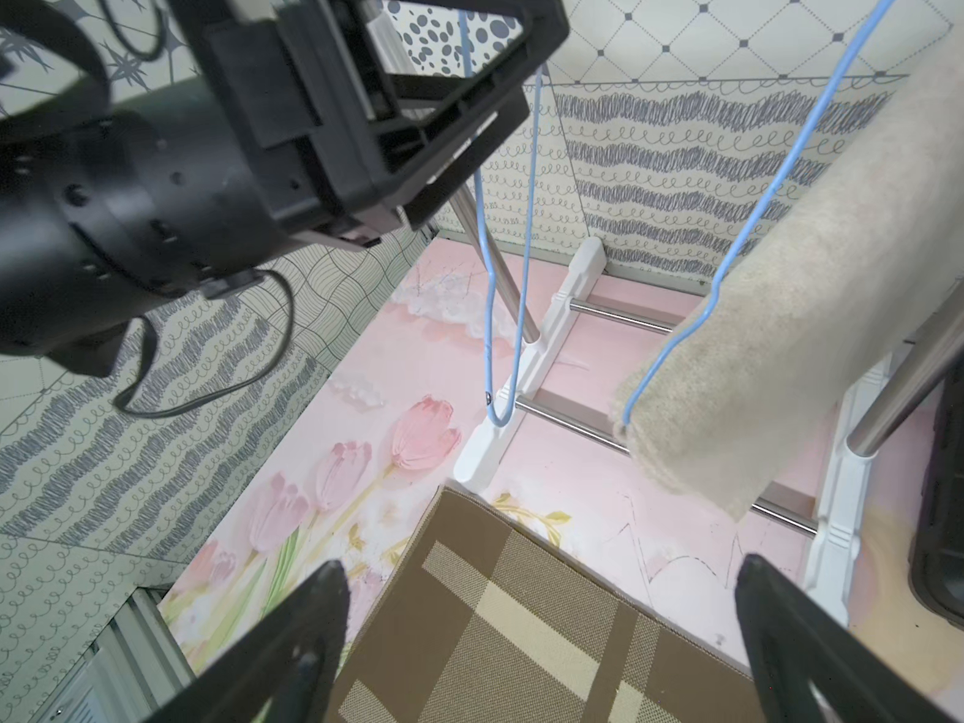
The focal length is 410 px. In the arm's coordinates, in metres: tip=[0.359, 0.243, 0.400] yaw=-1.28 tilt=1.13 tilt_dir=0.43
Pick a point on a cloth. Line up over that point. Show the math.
Cloth: pixel (859, 261)
Where the gripper would land: (652, 661)
Error right in the picture: about 0.151 m
Error up in the picture: about 0.152 m
Picture right, in the arm's axes = (cos(yaw), sin(yaw)) = (cos(-1.28), sin(-1.28)) = (0.287, -0.958)
Picture up, in the arm's axes = (-sin(yaw), cos(yaw)) = (0.958, 0.287)
Move = error right * picture right + error up * picture up = 0.151 * (0.287, -0.958) + 0.152 * (0.958, 0.287) = (0.189, -0.101) m
Target = tip + move = (0.359, 0.243) + (0.189, -0.101) = (0.548, 0.142) m
Distance to move = sqrt(0.189^2 + (-0.101)^2) = 0.214 m
Lined up already (within 0.02 m)? 0.214 >= 0.02, so no
